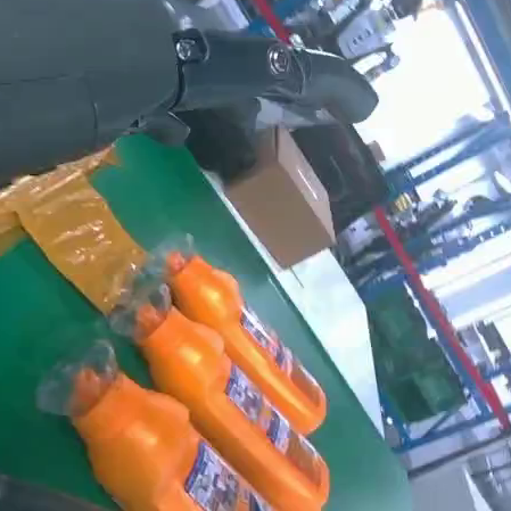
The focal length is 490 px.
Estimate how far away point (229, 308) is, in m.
0.521
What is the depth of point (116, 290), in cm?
47.7
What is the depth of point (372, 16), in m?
2.795
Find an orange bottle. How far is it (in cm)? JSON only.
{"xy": [205, 288], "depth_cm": 51.8}
